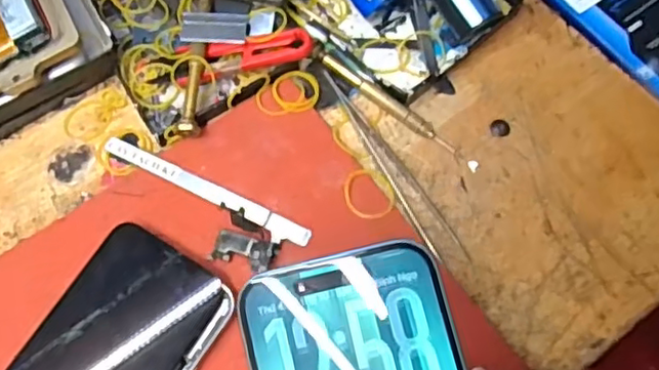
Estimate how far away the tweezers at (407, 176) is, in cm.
36.8
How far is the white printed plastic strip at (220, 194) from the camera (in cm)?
35.9
